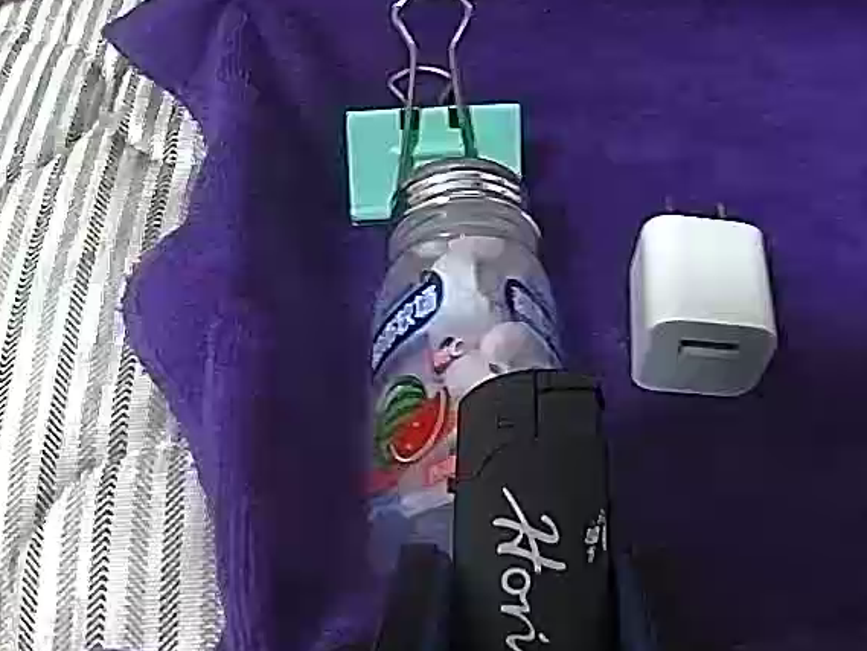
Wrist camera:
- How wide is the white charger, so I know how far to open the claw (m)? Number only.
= 0.029
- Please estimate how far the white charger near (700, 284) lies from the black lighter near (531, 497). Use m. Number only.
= 0.081
